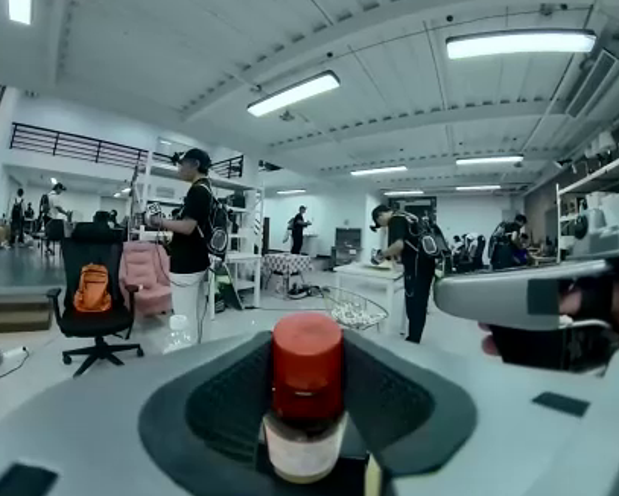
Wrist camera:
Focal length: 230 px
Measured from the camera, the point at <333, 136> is 3628mm away.
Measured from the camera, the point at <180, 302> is 1465mm away.
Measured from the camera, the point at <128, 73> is 1857mm away.
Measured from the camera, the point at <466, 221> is 5321mm away.
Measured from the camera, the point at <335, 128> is 3536mm away.
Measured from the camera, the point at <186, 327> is 393mm away.
